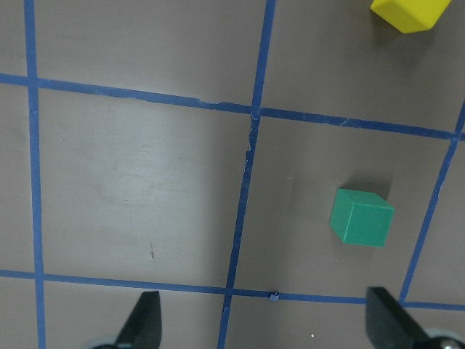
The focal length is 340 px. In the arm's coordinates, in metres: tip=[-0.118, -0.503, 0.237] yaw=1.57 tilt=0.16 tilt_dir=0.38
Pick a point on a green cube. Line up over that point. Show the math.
Green cube: pixel (360, 221)
Going straight down, the gripper lands at: (233, 170)
Offset right in the image ≈ 0.137 m
Offset up in the image ≈ -0.052 m
Image right, in the arm's axes = (cos(yaw), sin(yaw)) = (cos(1.57), sin(1.57)) = (0.001, 1.000)
Image up, in the arm's axes = (-sin(yaw), cos(yaw)) = (-1.000, 0.001)
Move = offset right * image right + offset up * image up = 0.137 * (0.001, 1.000) + (-0.052) * (-1.000, 0.001) = (0.052, 0.137) m
New position = tip + move = (-0.118, -0.503) + (0.052, 0.137) = (-0.066, -0.366) m
Distance to move = sqrt(0.052^2 + 0.137^2) = 0.147 m
Lined up already (within 0.02 m)? 0.147 >= 0.02, so no
